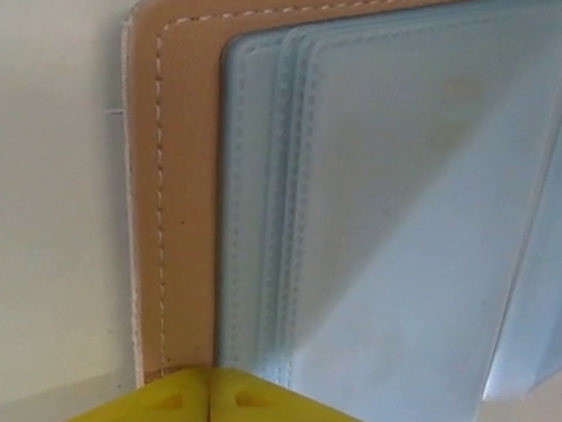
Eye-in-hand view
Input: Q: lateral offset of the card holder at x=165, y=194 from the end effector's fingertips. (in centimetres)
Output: Left by 0.6 centimeters.
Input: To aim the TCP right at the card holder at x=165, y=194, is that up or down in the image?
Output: Up.
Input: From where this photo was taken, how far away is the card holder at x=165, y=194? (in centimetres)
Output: Around 7.7 centimeters.
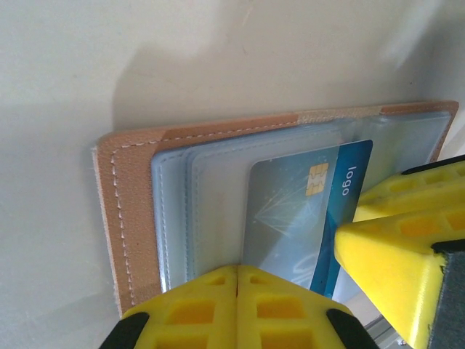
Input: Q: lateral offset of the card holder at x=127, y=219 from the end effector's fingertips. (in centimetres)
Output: Left by 2.7 centimeters.
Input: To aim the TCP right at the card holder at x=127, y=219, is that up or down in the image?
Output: Up.
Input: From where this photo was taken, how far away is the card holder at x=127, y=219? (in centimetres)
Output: Around 6.9 centimeters.
